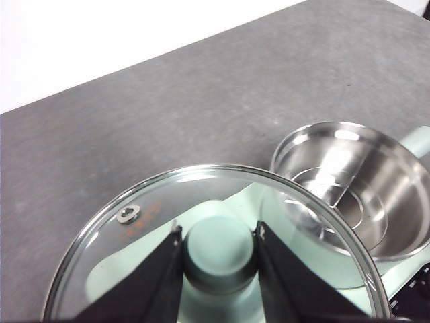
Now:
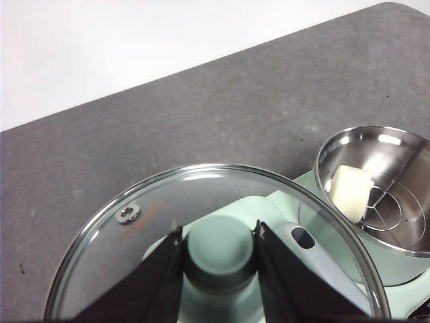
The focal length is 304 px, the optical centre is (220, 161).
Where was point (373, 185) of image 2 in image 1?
[334, 182]
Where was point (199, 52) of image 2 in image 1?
[153, 44]
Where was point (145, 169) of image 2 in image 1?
[96, 176]
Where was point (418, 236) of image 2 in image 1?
[381, 234]
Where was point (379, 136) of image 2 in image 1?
[336, 132]
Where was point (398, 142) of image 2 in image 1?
[356, 138]
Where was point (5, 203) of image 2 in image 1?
out of view
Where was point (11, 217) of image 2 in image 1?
out of view
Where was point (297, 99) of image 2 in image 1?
[258, 91]
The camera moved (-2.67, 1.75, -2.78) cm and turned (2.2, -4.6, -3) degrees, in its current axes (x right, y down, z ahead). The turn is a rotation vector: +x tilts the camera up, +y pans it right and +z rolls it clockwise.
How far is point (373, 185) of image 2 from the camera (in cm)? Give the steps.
Match in image 1: (334, 182)
Lens distortion: small
Corrected for the turn = (334, 182) rotated by (-2.2, 4.6, 3) degrees = (362, 202)
Shift in y = 202 − 185 = 17 px
Pixels from centre = 202 − 161 = 41 px
Depth = (focal length × move down − pixels from centre × move ahead) / shift = (304 × 1.75 − 41 × (-2.78)) / 17 = (532 − (-113.98)) / 17 = 645.98 / 17 = 38.0 cm
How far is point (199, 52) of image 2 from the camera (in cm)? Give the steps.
Match in image 1: (153, 44)
Lens distortion: small
Corrected for the turn = (153, 44) rotated by (-2.2, 4.6, 3) degrees = (185, 56)
Shift in x = 185 − 199 = -14 px
Pixels from centre = 185 − 220 = -35 px
Depth = (focal length × move right − pixels from centre × move ahead) / shift = (304 × (-2.67) − (-35) × (-2.78)) / (-14) = (-811.68 − 97.3) / (-14) = -908.98 / (-14) = 64.9 cm
